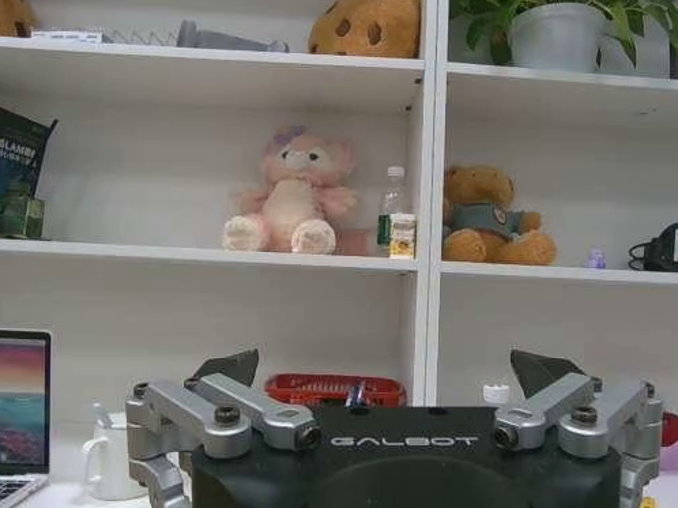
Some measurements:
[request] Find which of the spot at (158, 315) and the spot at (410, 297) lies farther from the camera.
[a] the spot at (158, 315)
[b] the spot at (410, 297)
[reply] a
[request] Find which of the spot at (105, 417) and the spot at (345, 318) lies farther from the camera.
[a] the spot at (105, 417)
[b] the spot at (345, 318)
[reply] b
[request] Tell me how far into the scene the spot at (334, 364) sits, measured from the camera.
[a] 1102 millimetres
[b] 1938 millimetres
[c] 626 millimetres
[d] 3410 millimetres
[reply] a
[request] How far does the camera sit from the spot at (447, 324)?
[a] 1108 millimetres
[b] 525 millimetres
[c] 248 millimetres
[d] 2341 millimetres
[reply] a
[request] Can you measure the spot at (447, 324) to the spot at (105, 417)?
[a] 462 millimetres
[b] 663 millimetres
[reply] b
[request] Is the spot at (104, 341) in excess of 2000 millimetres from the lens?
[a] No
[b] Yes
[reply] a
